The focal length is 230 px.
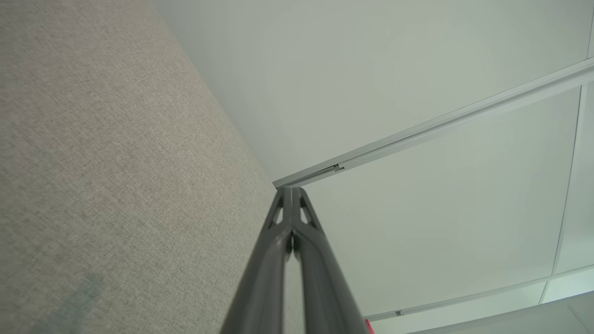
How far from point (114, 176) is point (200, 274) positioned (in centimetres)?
11.4

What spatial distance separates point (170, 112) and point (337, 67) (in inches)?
20.09

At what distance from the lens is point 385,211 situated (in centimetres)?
92.0

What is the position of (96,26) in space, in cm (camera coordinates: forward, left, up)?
(21.0, 19.8, 14.8)

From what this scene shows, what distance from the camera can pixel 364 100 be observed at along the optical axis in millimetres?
685

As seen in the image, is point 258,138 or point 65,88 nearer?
point 65,88

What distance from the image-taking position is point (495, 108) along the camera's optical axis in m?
0.675

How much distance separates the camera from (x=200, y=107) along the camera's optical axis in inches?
13.30

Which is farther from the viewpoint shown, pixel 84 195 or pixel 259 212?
pixel 259 212

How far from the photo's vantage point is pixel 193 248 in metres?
0.218

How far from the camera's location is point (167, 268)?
0.608ft

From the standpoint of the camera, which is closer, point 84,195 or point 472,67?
point 84,195

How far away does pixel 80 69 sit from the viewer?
0.583 ft

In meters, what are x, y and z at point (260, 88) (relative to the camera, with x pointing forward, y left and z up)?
(0.667, 0.111, 0.260)

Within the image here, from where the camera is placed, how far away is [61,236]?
0.426 ft

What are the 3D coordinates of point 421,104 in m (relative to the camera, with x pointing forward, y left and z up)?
(0.685, -0.375, 0.221)

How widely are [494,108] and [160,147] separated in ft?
2.897

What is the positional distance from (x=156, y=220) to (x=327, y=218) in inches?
31.62

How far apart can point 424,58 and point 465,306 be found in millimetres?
1384

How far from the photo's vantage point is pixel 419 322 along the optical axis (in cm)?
129.1

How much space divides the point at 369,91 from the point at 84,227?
69.4 cm

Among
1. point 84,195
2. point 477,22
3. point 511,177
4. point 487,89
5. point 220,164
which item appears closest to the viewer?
point 84,195

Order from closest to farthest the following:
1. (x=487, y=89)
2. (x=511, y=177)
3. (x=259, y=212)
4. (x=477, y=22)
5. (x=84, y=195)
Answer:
(x=84, y=195) < (x=259, y=212) < (x=477, y=22) < (x=487, y=89) < (x=511, y=177)
